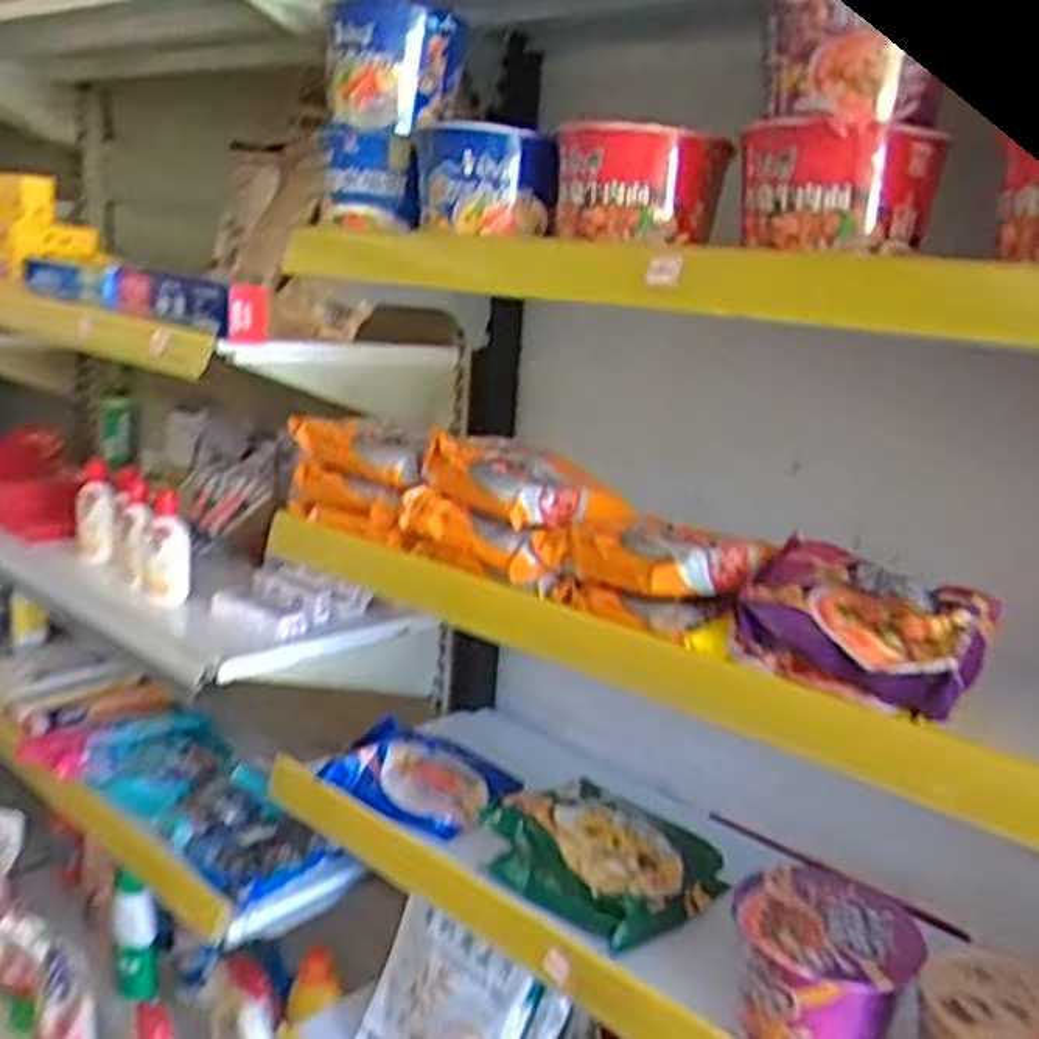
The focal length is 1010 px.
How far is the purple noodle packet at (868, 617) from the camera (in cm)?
66.1
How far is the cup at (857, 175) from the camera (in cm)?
63.4
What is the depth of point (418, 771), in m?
0.991
